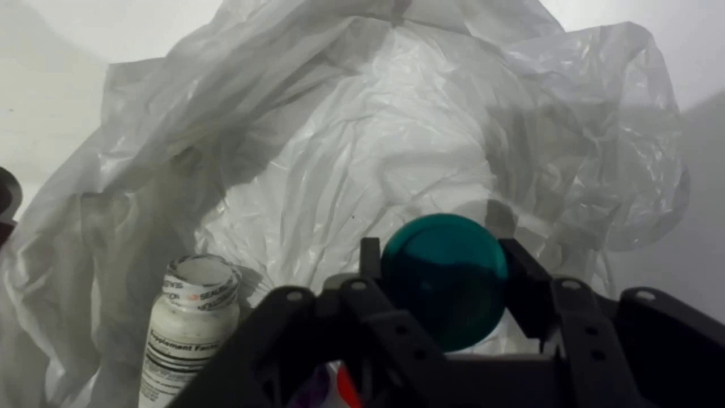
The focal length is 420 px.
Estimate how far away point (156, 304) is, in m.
0.218
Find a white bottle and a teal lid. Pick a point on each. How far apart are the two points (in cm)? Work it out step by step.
White bottle: pixel (195, 312), depth ≈ 21.3 cm
Teal lid: pixel (444, 271), depth ≈ 15.9 cm
Offset in the image plane ≈ 12.1 cm
Depth offset = 21.3 - 15.9 = 5.4 cm
Distance = sqrt(offset in the image plane^2 + depth offset^2) = sqrt(12.1^2 + 5.4^2) = 13.3 cm
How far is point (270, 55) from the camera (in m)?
0.168
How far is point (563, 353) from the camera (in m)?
0.091
